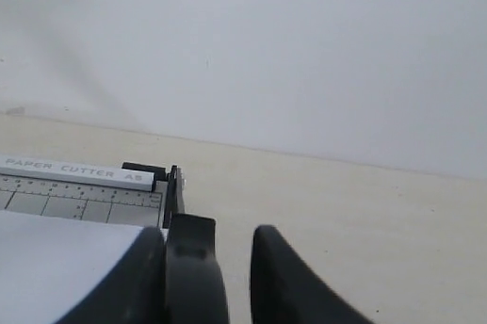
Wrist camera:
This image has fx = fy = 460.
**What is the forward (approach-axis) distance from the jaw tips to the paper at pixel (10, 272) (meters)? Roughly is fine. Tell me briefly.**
Roughly 0.16 m.

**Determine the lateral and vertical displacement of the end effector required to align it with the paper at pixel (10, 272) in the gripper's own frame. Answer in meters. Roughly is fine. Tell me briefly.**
Approximately 0.13 m to the left and 0.12 m down.

